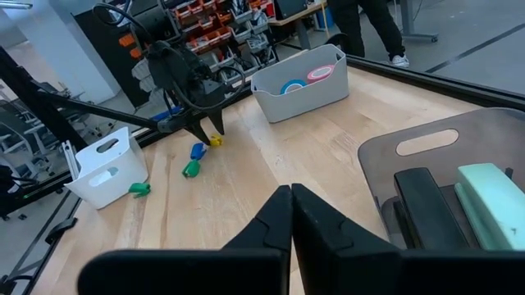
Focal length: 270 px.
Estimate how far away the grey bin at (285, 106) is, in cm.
51.4
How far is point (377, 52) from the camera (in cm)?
294.0
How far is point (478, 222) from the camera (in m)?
0.22
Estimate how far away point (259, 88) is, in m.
0.62
